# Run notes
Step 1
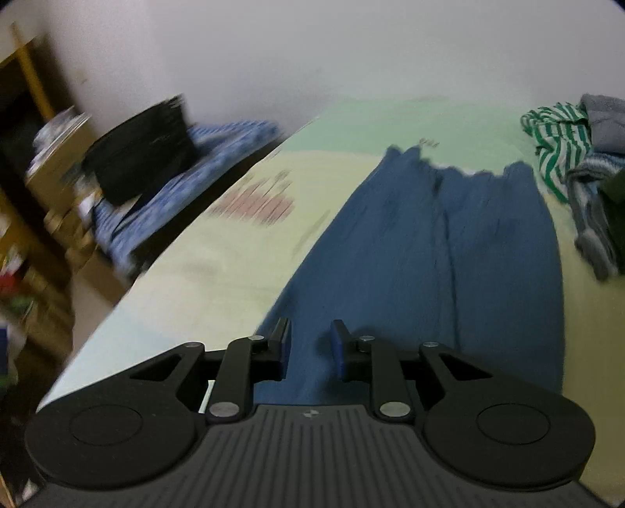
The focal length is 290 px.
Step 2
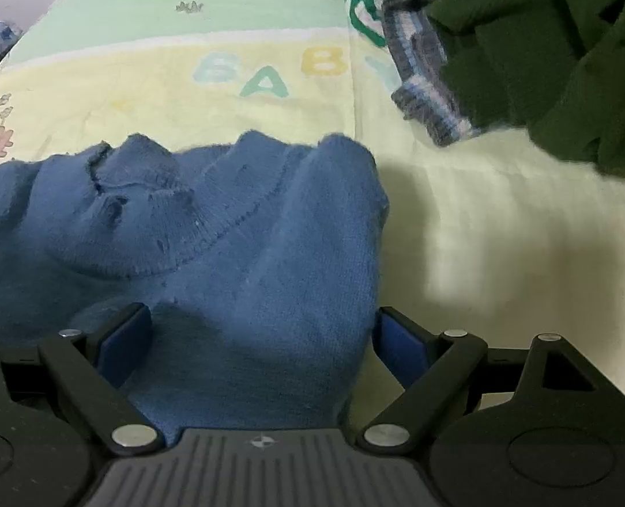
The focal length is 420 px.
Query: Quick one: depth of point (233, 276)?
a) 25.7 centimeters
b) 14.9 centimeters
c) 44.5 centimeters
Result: b) 14.9 centimeters
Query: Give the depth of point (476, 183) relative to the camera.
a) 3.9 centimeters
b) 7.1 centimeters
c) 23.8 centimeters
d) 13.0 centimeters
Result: c) 23.8 centimeters
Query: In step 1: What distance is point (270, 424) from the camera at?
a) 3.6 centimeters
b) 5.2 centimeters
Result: b) 5.2 centimeters
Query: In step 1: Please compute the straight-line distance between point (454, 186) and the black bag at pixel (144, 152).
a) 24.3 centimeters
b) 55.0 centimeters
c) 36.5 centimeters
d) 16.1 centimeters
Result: b) 55.0 centimeters
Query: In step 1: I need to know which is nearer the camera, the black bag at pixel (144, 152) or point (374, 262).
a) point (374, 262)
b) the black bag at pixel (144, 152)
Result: a) point (374, 262)
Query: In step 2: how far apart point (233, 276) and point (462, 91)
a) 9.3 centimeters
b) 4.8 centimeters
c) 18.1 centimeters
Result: c) 18.1 centimeters
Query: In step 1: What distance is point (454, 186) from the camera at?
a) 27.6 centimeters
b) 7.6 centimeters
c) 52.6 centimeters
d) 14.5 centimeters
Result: a) 27.6 centimeters
